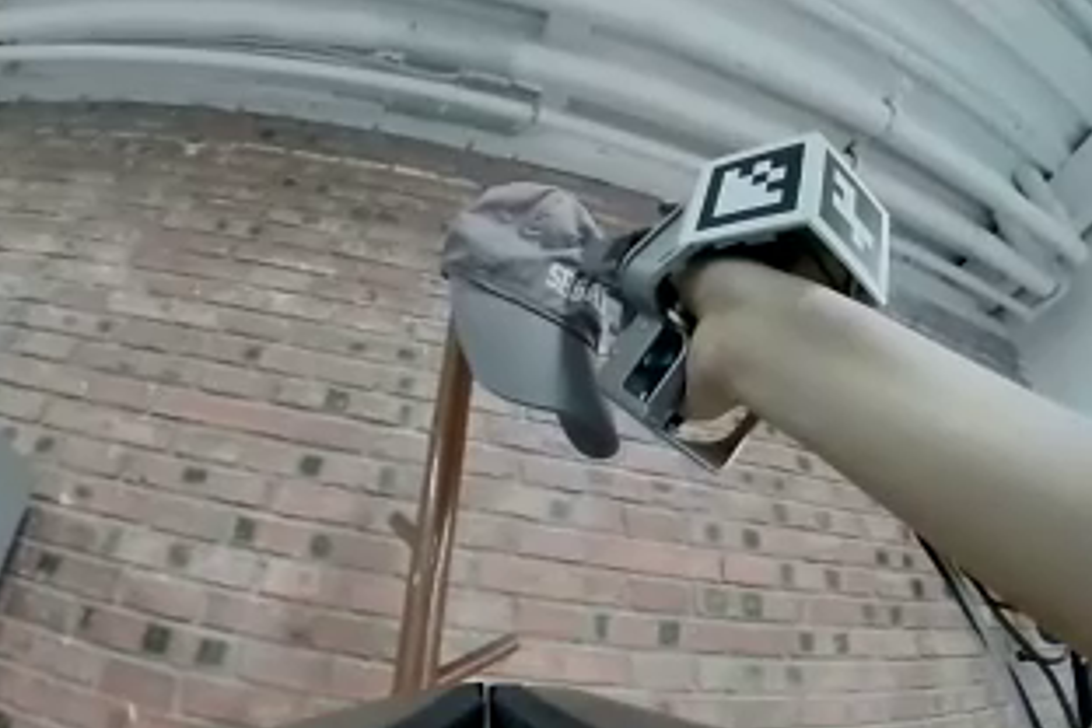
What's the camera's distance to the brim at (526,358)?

34.7 cm

